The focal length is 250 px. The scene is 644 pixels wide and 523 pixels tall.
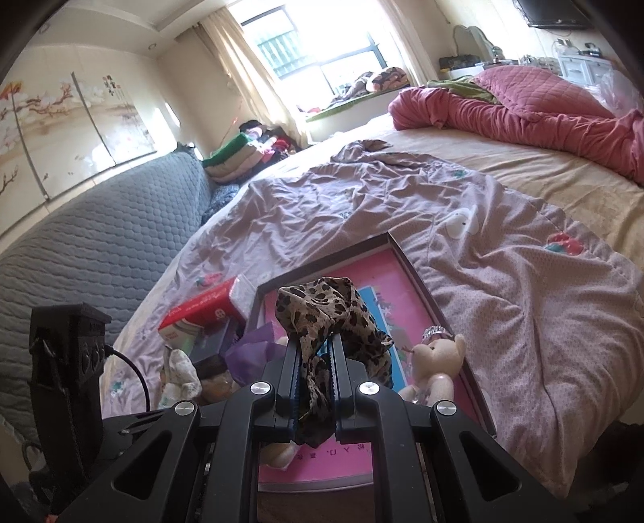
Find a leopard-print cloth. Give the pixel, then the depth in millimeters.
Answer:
(322, 310), 118 millimeters

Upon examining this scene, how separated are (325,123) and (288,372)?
3.078 m

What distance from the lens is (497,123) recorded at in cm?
48.2

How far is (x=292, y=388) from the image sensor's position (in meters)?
0.079

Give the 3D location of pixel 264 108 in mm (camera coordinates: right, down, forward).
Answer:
(-577, -1811, 2220)

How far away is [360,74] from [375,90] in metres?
0.594

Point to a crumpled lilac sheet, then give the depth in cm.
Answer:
[403, 209], 44.2 cm

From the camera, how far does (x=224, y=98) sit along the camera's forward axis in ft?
7.180

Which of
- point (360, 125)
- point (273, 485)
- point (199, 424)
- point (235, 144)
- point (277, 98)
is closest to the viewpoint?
point (199, 424)

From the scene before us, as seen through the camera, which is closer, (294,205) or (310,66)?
(294,205)

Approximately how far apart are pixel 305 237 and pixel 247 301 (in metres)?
0.226

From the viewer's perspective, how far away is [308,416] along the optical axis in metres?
0.091

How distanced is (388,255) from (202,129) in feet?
9.971

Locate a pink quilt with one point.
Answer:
(523, 113)

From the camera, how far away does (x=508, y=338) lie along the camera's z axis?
0.572ft

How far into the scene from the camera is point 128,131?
1.212 metres

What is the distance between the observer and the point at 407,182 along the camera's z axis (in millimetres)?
495

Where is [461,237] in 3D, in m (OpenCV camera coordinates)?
(0.198, -0.052, 0.299)

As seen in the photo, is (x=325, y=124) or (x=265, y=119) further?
(x=325, y=124)

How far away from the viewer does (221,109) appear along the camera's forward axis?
2.262 metres
